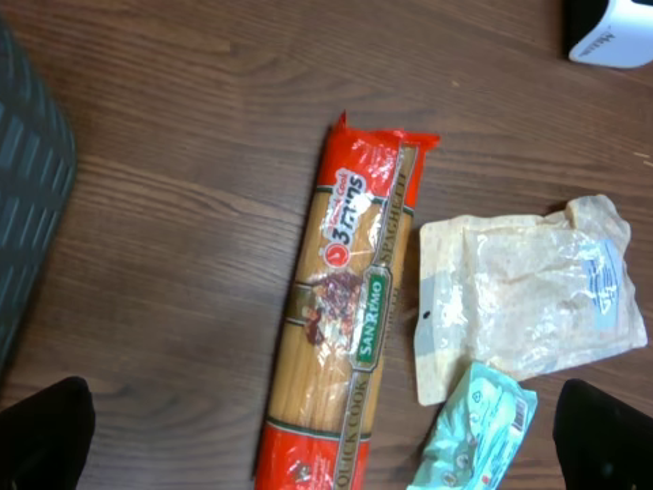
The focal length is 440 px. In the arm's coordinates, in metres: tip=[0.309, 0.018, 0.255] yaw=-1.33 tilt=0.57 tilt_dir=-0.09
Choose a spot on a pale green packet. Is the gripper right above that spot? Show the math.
Pale green packet: at (484, 419)
Where the gripper would land: (248, 312)
Error right in the picture ~ 0.189 m
Error up in the picture ~ -0.083 m
Picture right, in the arm's axes = (cos(yaw), sin(yaw)) = (cos(-1.33), sin(-1.33)) = (0.238, -0.971)
Picture up, in the arm's axes = (-sin(yaw), cos(yaw)) = (0.971, 0.238)
Move = error right * picture right + error up * picture up = 0.189 * (0.238, -0.971) + (-0.083) * (0.971, 0.238) = (-0.036, -0.203) m
Target = tip + move = (0.309, 0.018) + (-0.036, -0.203) = (0.273, -0.185) m
Distance to move = sqrt((-0.036)**2 + (-0.203)**2) = 0.206 m
Lined up (within 0.02 m)? 0.206 >= 0.02, so no
